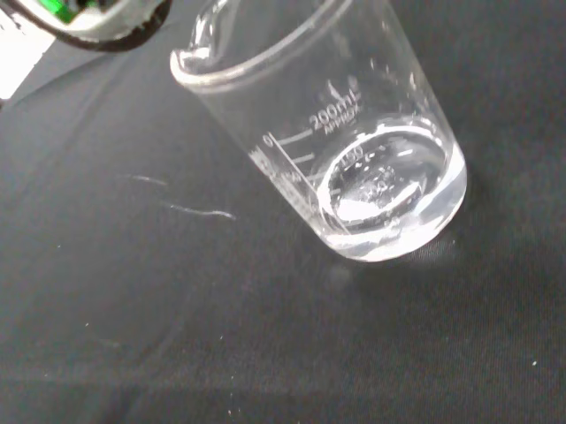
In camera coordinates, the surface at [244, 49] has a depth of 0.202 m.
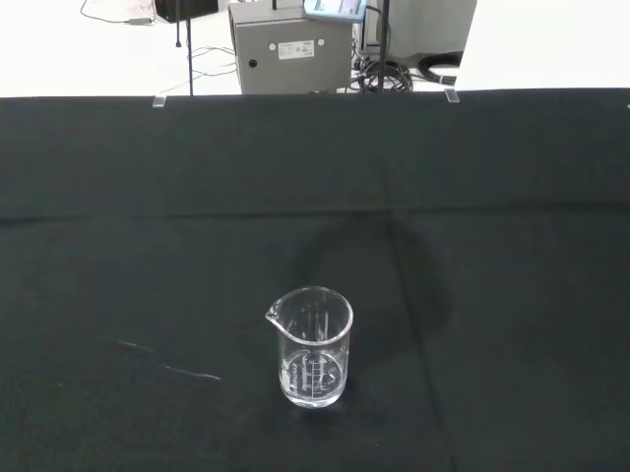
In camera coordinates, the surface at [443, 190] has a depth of 0.830 m.
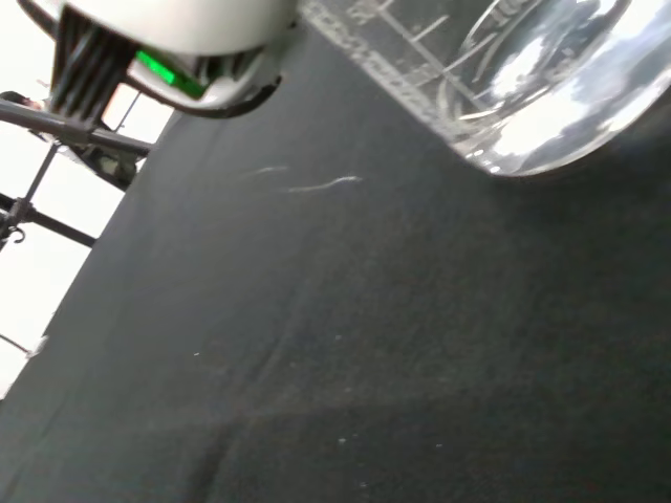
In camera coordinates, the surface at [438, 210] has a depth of 0.176 m.
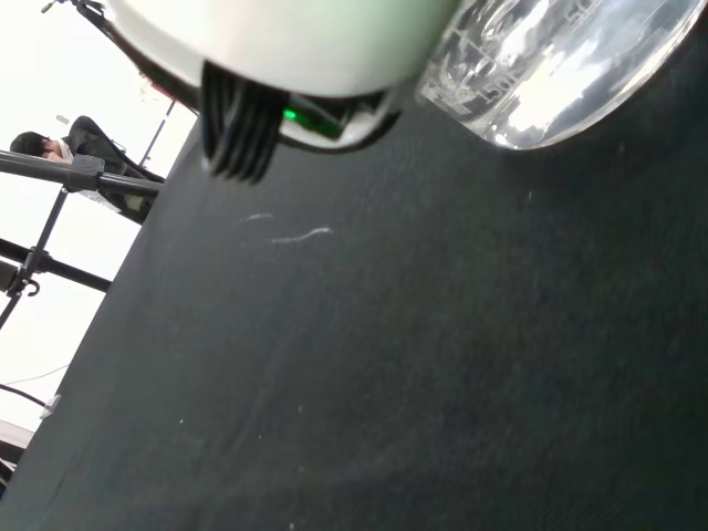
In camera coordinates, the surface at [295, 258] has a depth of 0.252 m.
